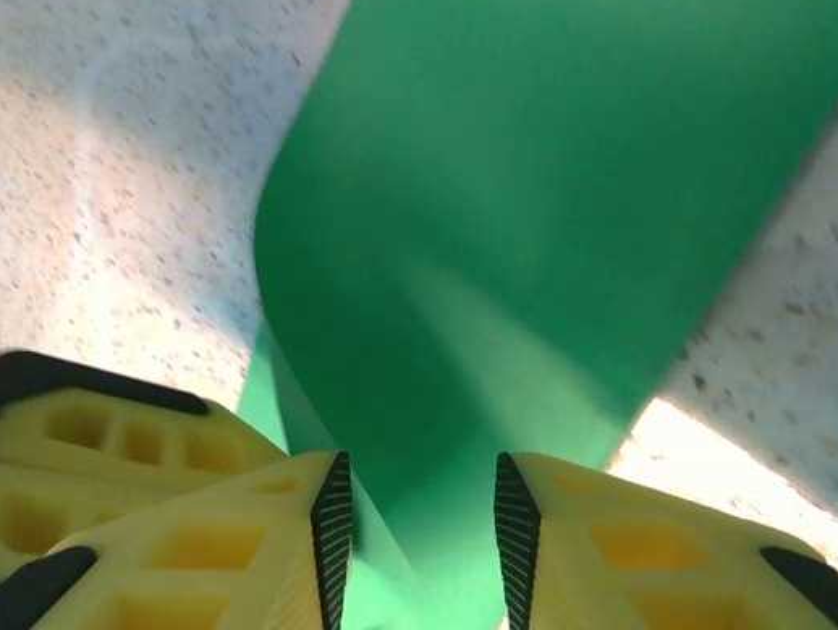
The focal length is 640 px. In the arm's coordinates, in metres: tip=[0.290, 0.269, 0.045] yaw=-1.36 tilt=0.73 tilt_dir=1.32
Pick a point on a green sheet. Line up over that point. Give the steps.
Green sheet: pixel (596, 54)
Spot straight below the gripper: (541, 404)
Gap right in the picture ≈ 0.009 m
Gap up in the picture ≈ 0.063 m
Picture right, in the arm's axes = (cos(yaw), sin(yaw)) = (cos(-1.36), sin(-1.36)) = (0.209, -0.978)
Picture up, in the arm's axes = (-sin(yaw), cos(yaw)) = (0.978, 0.209)
Move = gap right × picture right + gap up × picture up = 0.009 × (0.209, -0.978) + 0.063 × (0.978, 0.209) = (0.063, 0.004) m
Goal = tip + move = (0.290, 0.269) + (0.063, 0.004) = (0.353, 0.273) m
Distance to move = √(0.063² + 0.004²) = 0.063 m
Lined up to begin with (within 0.02 m)? 0.063 ≥ 0.02, so no
